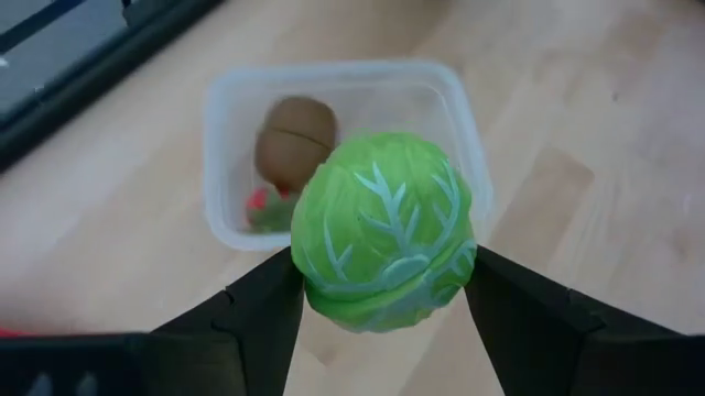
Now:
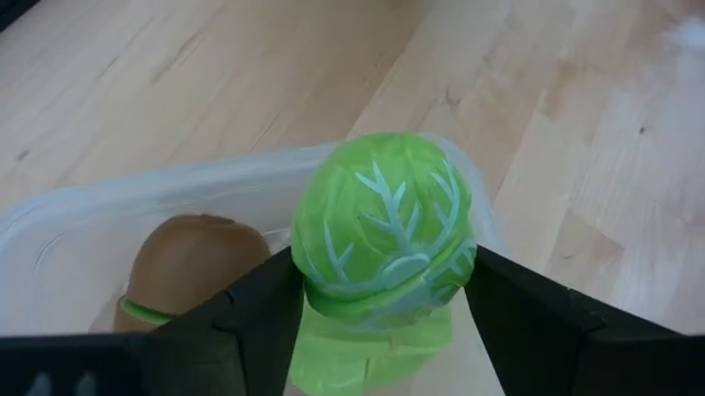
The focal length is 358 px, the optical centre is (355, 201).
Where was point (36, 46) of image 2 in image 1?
[214, 28]
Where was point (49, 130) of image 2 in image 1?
[217, 70]
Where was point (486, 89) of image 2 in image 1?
[487, 62]
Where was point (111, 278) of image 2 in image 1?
[245, 148]
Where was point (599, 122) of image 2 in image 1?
[578, 88]
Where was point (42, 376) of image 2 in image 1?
on the gripper
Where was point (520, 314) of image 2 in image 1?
on the gripper
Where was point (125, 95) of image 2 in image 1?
[257, 54]
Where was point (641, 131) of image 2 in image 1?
[614, 97]
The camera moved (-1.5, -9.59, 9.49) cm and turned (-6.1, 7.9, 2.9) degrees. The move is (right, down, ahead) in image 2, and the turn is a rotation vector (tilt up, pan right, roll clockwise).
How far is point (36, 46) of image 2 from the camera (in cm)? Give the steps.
Same point in image 1: (214, 28)
Lens distortion: small
Without the rotation = (214, 28) rotated by (6.1, -7.9, -2.9) degrees = (131, -27)
Parallax in x = 131 - 36 = 95 px
Pixels from centre = 131 - 355 = -224 px
Depth = (focal length × move right - pixels from centre × move ahead) / parallax = (358 × (-1.5) - (-224) × 9.49) / 95 = (-537 - (-2125.76)) / 95 = 1588.76 / 95 = 16.7 cm
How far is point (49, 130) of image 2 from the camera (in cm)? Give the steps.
Same point in image 1: (217, 70)
Lens distortion: small
Without the rotation = (217, 70) rotated by (6.1, -7.9, -2.9) degrees = (140, 23)
Parallax in y = 23 - 130 = -107 px
Pixels from centre = 23 - 201 = -178 px
Depth = (focal length × move down - pixels from centre × move ahead) / parallax = (358 × (-9.59) - (-178) × 9.49) / (-107) = (-3433.22 - (-1689.22)) / (-107) = -1744 / (-107) = 16.3 cm
